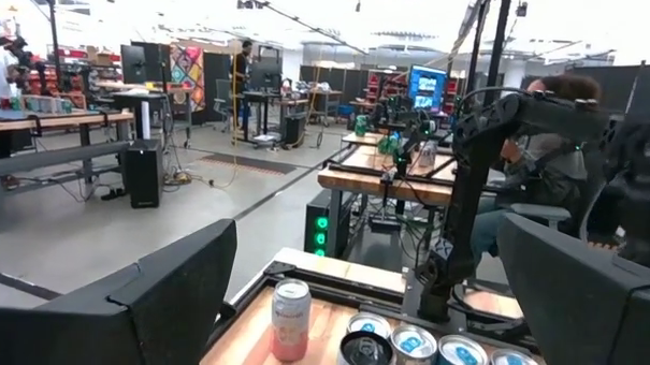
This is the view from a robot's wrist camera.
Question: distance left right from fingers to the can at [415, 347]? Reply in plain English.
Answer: Seen from the wrist camera, the can at [415, 347] is offset from the fingertips by 8.7 centimetres right.

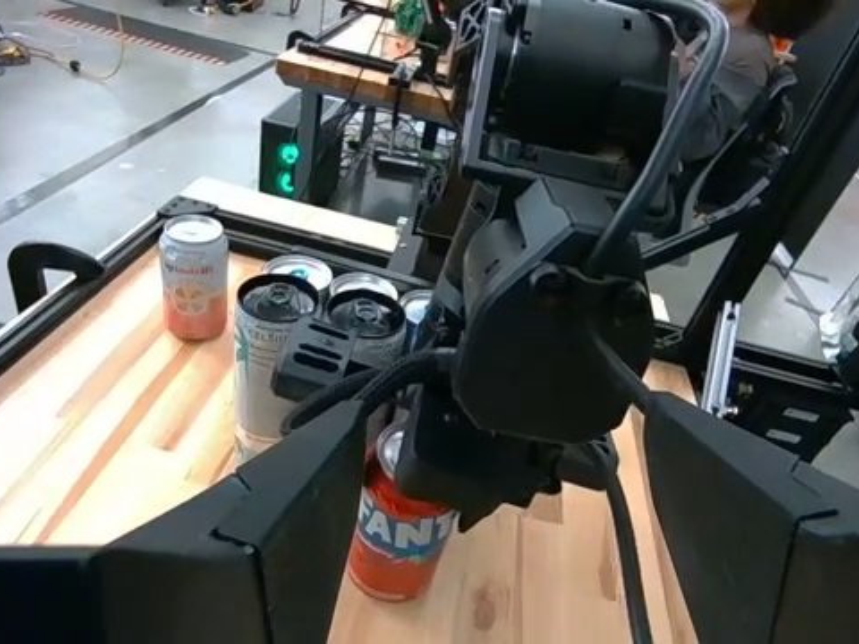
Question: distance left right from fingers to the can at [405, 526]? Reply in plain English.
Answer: Seen from the wrist camera, the can at [405, 526] is offset from the fingertips by 3.0 centimetres left.

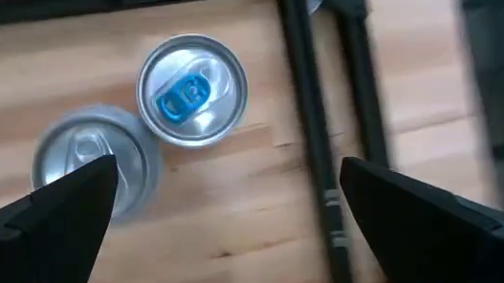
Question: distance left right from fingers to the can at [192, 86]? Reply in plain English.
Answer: Seen from the wrist camera, the can at [192, 86] is offset from the fingertips by 1.8 centimetres left.

